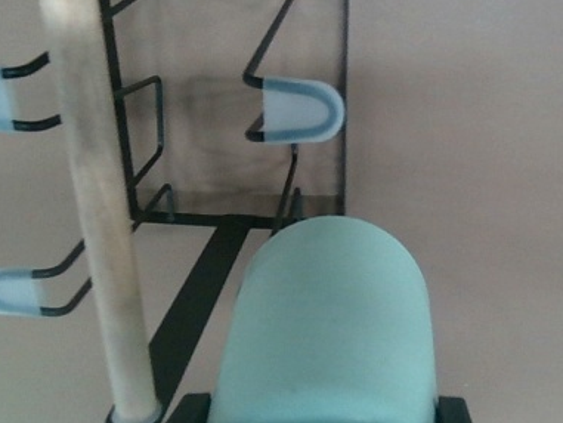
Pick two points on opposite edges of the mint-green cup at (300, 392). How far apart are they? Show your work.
Actual size ≈ 5.4 cm
Endpoints: (215, 392), (435, 392)
Size in the image = 435 - 215 = 220 px
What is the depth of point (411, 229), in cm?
35.9
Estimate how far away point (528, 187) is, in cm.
34.5
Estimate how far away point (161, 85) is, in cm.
32.3
